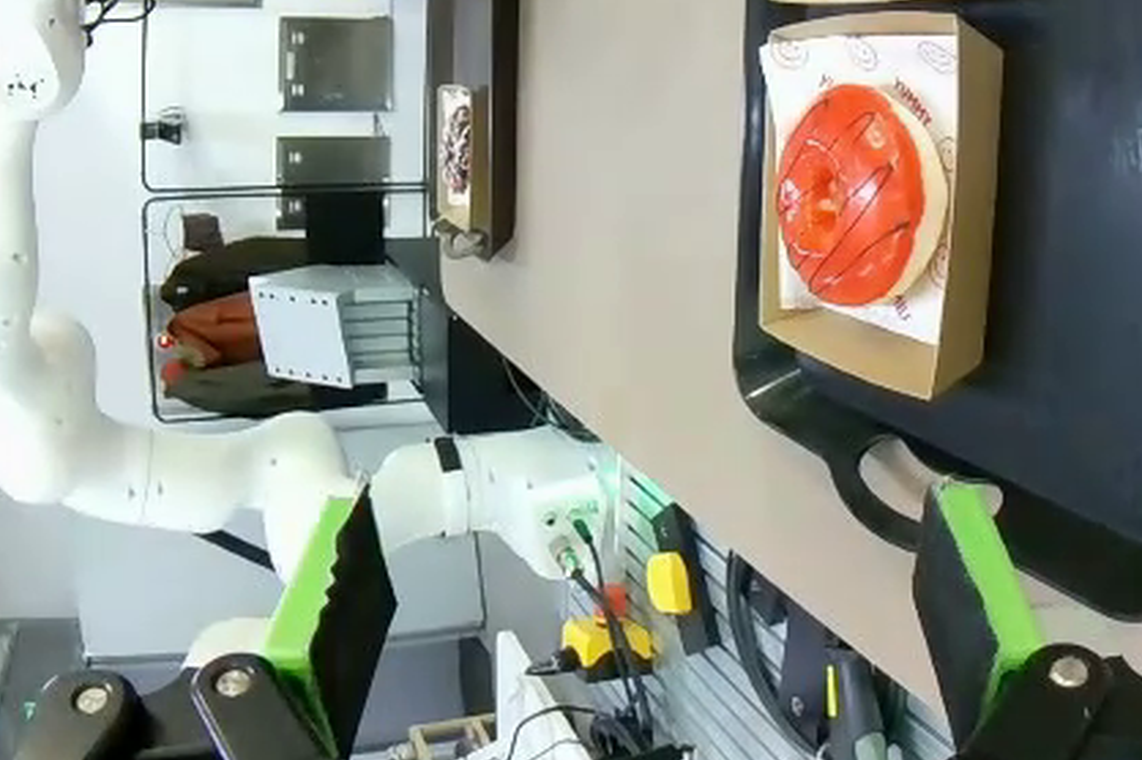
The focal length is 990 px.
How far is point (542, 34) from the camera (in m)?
0.87
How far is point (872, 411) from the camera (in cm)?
44.9
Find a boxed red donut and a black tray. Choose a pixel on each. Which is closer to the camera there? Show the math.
Boxed red donut: at (883, 105), depth ≈ 39.0 cm
Black tray: at (1121, 9), depth ≈ 30.8 cm
Compare the depths: 30.8 < 39.0
Closer: black tray
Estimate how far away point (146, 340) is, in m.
4.10
